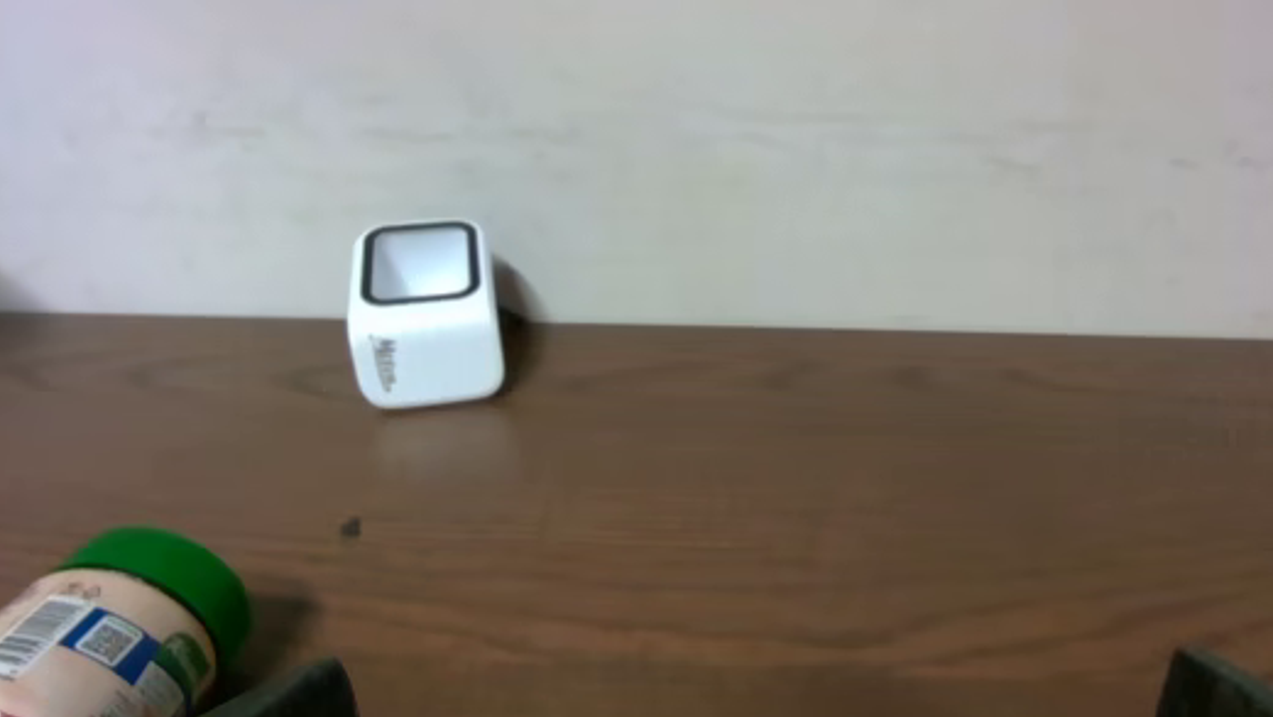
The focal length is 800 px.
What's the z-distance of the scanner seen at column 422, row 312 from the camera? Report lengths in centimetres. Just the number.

47.5

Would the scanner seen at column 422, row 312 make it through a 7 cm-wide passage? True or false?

false

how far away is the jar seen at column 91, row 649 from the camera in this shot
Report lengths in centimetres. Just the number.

24.4

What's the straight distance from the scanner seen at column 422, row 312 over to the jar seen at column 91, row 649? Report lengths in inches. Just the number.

10.7

